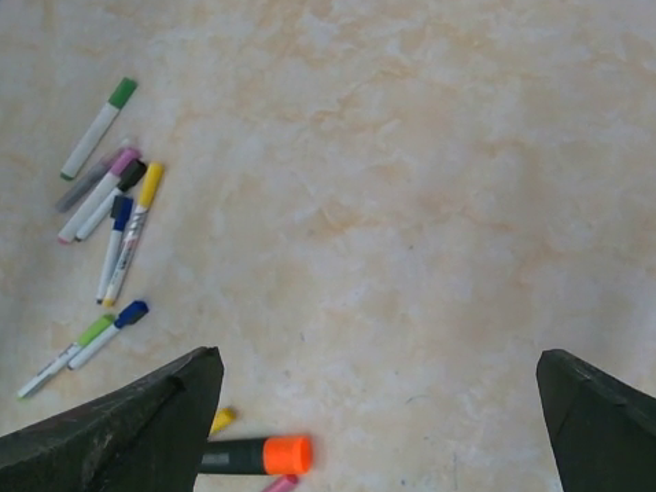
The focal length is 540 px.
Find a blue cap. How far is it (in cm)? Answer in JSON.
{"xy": [137, 309], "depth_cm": 47.5}
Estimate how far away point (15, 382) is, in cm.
54.3
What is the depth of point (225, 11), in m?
0.499
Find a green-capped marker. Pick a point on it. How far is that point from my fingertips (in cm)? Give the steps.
Where the fingertips would meet: pixel (381, 354), depth ≈ 14.9 cm
Green-capped marker: pixel (125, 90), depth ≈ 52.8 cm
Ahead = object depth - fingertip depth = 52.8 - 14.9 = 37.9 cm
Right of the fingertips ≈ -26.3 cm
Down from the fingertips ≈ -20.9 cm
Total distance = sqrt(ahead^2 + right^2 + down^2) = sqrt(37.9^2 + (-26.3)^2 + (-20.9)^2) = 50.6 cm
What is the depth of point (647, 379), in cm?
32.4
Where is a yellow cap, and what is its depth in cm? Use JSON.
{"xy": [155, 169], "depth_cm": 49.4}
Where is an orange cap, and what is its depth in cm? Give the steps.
Pixel: (287, 454)
Edge pixels: (264, 455), (312, 455)
Apparent size = 312 - 264 = 48 px
True size ≈ 3.6 cm
Distance from the camera = focal length * true size / apparent size = 540 * 3.6 / 48 = 40.5 cm
